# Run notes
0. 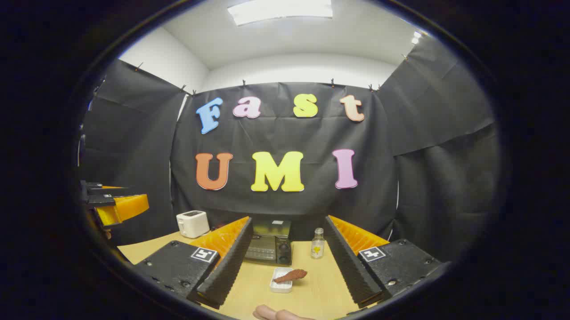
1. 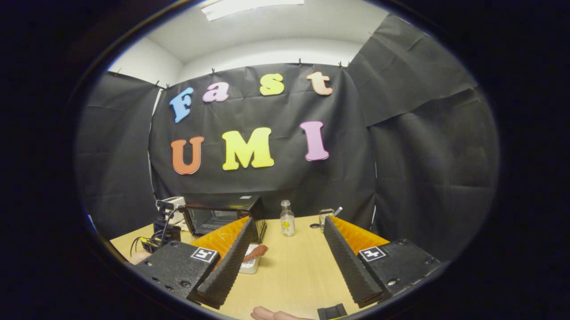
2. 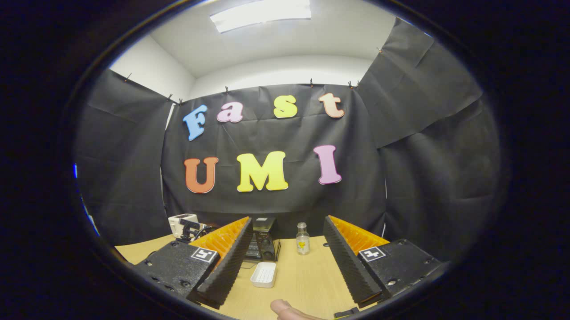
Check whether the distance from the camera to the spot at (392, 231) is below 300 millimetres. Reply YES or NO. NO
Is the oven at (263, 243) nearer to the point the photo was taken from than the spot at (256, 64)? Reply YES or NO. YES
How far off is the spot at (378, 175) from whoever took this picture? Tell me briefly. Looks like 889 millimetres.
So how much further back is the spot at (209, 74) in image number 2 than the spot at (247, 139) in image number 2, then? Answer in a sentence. The spot at (209, 74) in image number 2 is farther by 544 millimetres.
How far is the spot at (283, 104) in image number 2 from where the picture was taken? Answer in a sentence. That's 1106 millimetres.
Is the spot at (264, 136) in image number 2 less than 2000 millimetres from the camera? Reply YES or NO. YES
